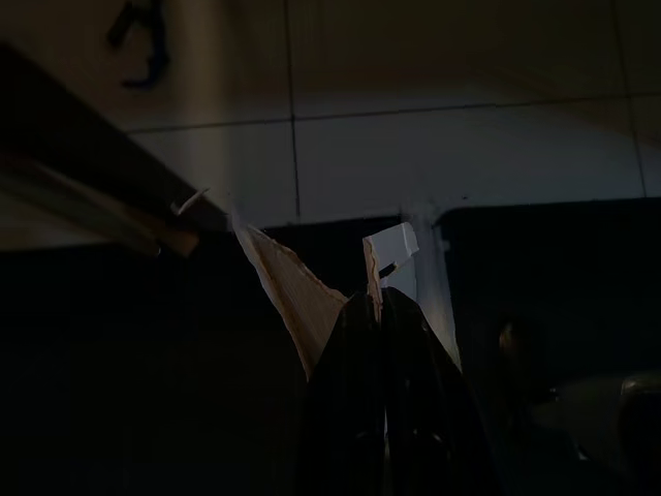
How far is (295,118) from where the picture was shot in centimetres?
73.9

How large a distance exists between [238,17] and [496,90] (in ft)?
1.653

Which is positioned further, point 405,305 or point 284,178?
point 284,178

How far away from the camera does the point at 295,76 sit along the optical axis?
75.5 centimetres

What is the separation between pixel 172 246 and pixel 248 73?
0.340 metres

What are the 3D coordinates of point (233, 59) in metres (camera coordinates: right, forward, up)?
(-0.186, 0.760, 0.346)

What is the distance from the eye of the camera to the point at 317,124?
736 mm

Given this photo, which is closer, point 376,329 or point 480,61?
point 376,329

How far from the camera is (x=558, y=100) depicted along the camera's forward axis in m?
0.787

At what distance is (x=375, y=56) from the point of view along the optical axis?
774 millimetres

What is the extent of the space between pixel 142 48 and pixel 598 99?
85.8cm

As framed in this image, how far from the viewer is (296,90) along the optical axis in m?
0.750

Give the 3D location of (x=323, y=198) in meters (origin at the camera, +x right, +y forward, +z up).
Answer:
(-0.020, 0.707, 0.084)

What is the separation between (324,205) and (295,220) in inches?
2.17

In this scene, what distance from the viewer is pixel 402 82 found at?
767 millimetres

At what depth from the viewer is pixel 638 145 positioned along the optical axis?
75.7 cm

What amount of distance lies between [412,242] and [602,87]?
867 mm

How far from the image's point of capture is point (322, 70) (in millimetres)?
759

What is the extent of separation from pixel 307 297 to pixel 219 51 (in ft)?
2.514

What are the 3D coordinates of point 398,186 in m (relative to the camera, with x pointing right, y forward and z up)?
(0.106, 0.709, 0.105)
